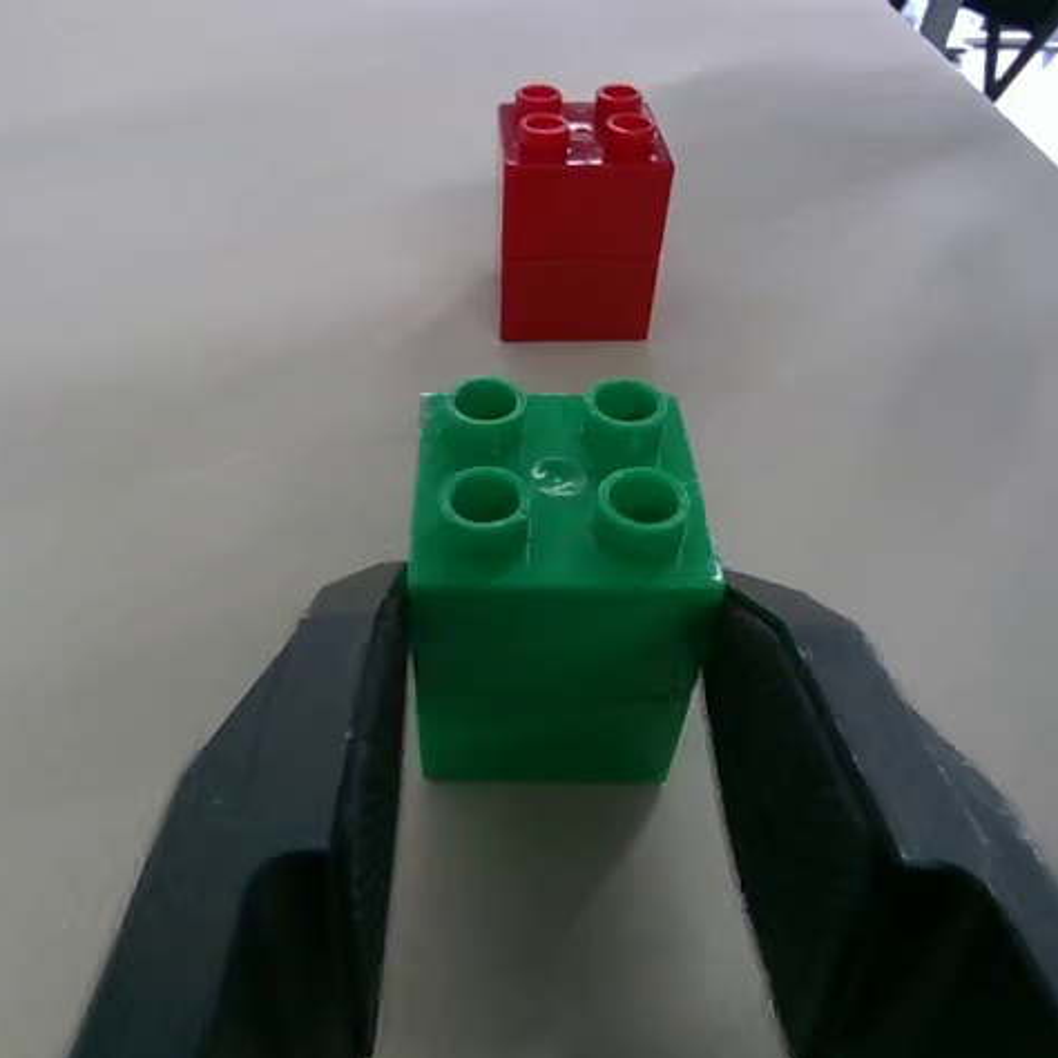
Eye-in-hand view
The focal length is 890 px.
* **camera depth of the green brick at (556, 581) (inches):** 3.4
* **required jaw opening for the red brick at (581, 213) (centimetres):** 3.1
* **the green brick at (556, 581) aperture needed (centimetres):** 3.1
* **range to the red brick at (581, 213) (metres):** 0.167
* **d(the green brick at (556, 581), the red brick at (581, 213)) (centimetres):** 10.4
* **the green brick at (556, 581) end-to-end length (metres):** 0.048
